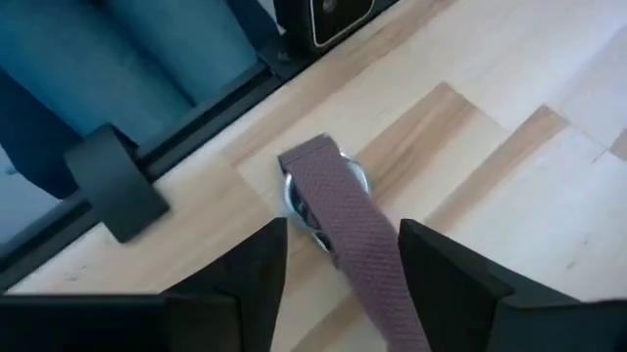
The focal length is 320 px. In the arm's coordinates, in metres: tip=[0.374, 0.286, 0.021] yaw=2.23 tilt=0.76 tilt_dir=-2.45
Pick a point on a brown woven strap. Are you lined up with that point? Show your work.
Brown woven strap: pixel (342, 220)
Where the gripper would land if lowered vertically: (342, 237)
Offset right in the image ≈ 0.001 m
Offset up in the image ≈ 0.007 m
Image right, in the arm's axes = (cos(yaw), sin(yaw)) = (cos(2.23), sin(2.23)) = (-0.612, 0.790)
Image up, in the arm's axes = (-sin(yaw), cos(yaw)) = (-0.790, -0.612)
Move = offset right × image right + offset up × image up = 0.001 × (-0.612, 0.790) + 0.007 × (-0.790, -0.612) = (-0.006, -0.003) m
Goal = tip + move = (0.374, 0.286) + (-0.006, -0.003) = (0.368, 0.283) m
Distance to move = √((-0.006)² + (-0.003)²) = 0.007 m
Lined up (within 0.02 m)? 0.007 < 0.02, so yes
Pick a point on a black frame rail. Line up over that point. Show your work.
Black frame rail: pixel (196, 116)
Where the gripper would land if lowered vertically: (342, 237)
Offset right in the image ≈ -0.071 m
Offset up in the image ≈ 0.067 m
Image right, in the arm's axes = (cos(yaw), sin(yaw)) = (cos(2.23), sin(2.23)) = (-0.612, 0.790)
Image up, in the arm's axes = (-sin(yaw), cos(yaw)) = (-0.790, -0.612)
Move = offset right × image right + offset up × image up = -0.071 × (-0.612, 0.790) + 0.067 × (-0.790, -0.612) = (-0.009, -0.097) m
Goal = tip + move = (0.374, 0.286) + (-0.009, -0.097) = (0.365, 0.189) m
Distance to move = √((-0.009)² + (-0.097)²) = 0.097 m
Lined up already (within 0.02 m)? 0.097 ≥ 0.02, so no
